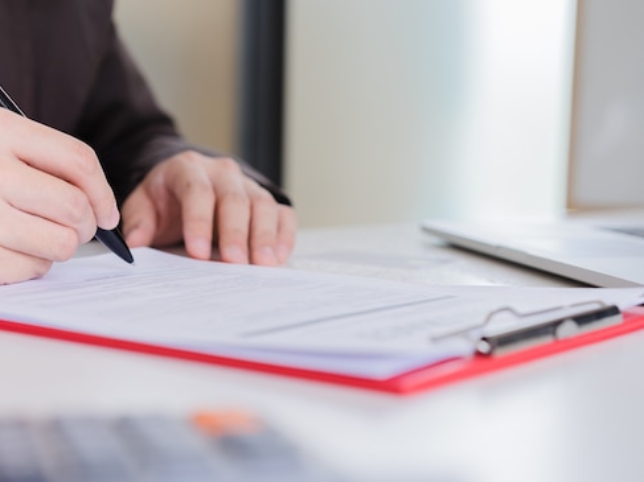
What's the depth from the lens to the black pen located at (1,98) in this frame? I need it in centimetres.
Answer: about 65.5 cm
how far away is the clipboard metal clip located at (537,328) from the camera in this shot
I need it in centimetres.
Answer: about 52.4 cm
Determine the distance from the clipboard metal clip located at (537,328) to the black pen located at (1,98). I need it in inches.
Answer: about 11.3 in
